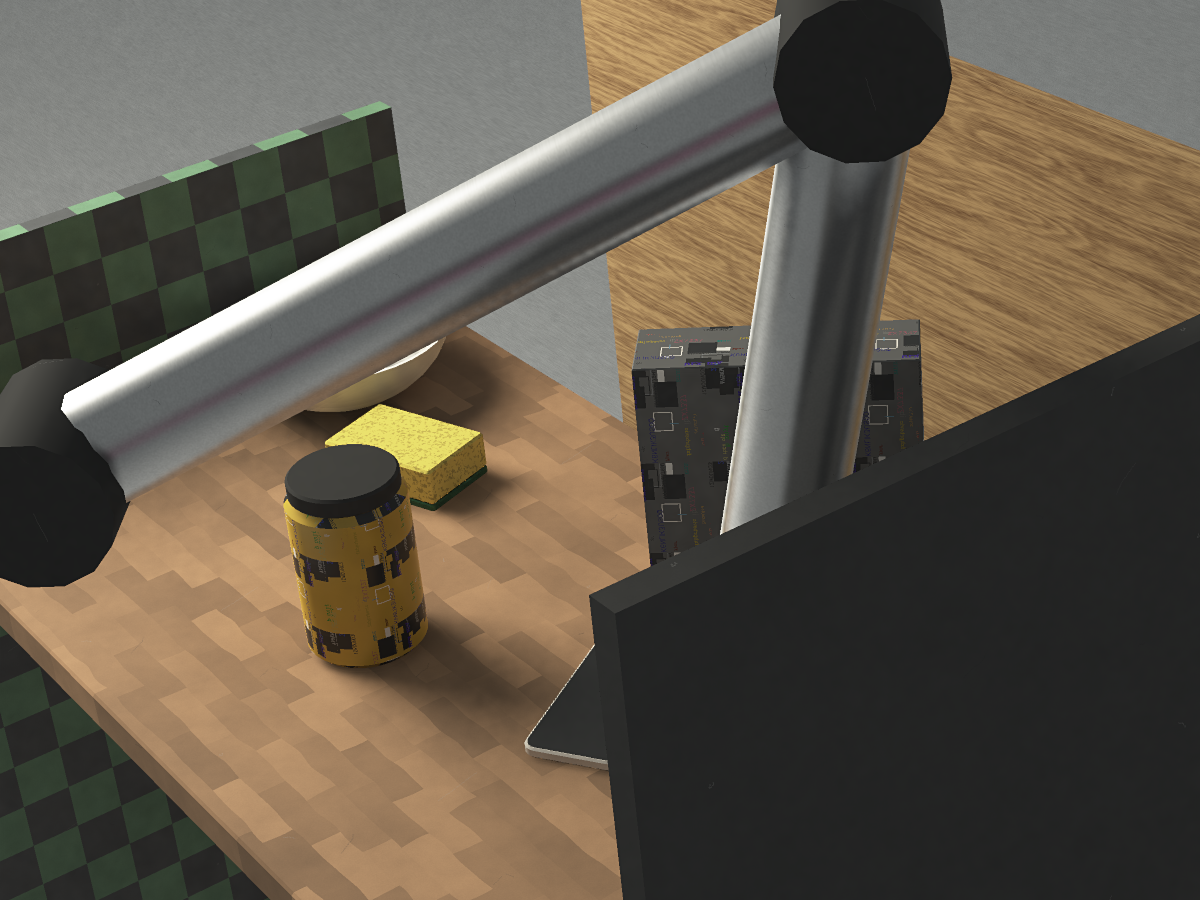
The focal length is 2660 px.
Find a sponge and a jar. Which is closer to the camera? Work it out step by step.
Sponge: at (421, 452), depth ≈ 210.6 cm
Jar: at (355, 555), depth ≈ 186.1 cm
Comparison: 186.1 < 210.6
Closer: jar
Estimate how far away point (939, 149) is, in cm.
209.9
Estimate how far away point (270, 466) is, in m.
2.18
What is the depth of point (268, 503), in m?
2.13
